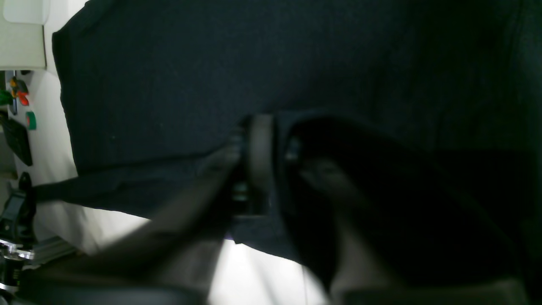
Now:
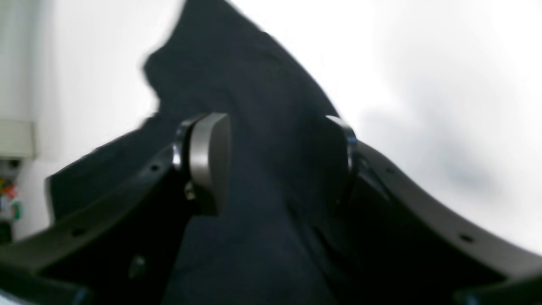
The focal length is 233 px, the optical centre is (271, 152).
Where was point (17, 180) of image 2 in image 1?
[30, 88]
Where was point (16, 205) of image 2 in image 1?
[31, 114]
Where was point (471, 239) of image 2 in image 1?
on the gripper
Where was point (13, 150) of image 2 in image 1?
[16, 59]
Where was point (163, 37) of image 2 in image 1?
out of view
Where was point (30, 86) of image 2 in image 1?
out of view
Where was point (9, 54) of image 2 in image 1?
out of view
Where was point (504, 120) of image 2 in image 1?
out of view
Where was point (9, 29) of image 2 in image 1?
out of view
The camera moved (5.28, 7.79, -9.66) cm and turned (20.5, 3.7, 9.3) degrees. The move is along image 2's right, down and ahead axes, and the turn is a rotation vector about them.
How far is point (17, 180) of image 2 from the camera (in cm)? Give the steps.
Same point in image 1: (30, 88)
Lens distortion: too large to triangulate
Depth ~ 71.1 cm
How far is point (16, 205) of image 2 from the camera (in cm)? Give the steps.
Same point in image 1: (31, 114)
Lens distortion: too large to triangulate
Depth ~ 70.4 cm
